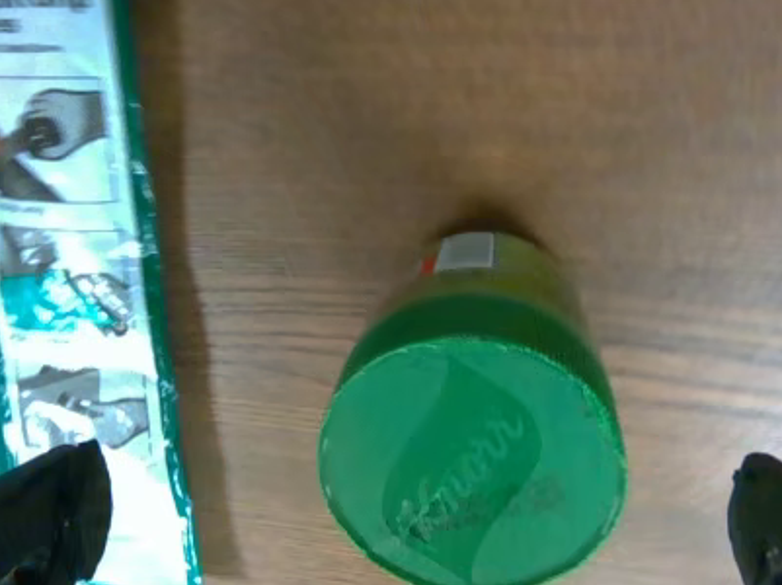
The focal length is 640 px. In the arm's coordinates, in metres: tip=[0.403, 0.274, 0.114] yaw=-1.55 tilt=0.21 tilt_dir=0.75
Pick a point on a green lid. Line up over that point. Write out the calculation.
Green lid: pixel (472, 459)
Going straight down, the gripper lands at: (429, 379)
Gap right in the image ~ 0.009 m
Gap up in the image ~ -0.017 m
Image right, in the arm's axes = (cos(yaw), sin(yaw)) = (cos(-1.55), sin(-1.55)) = (0.021, -1.000)
Image up, in the arm's axes = (-sin(yaw), cos(yaw)) = (1.000, 0.021)
Move = gap right * image right + gap up * image up = 0.009 * (0.021, -1.000) + (-0.017) * (1.000, 0.021) = (-0.017, -0.009) m
Target = tip + move = (0.403, 0.274) + (-0.017, -0.009) = (0.386, 0.265) m
Length of the move = sqrt((-0.017)**2 + (-0.009)**2) = 0.019 m
Already lined up (within 0.02 m)? 0.019 < 0.02, so yes
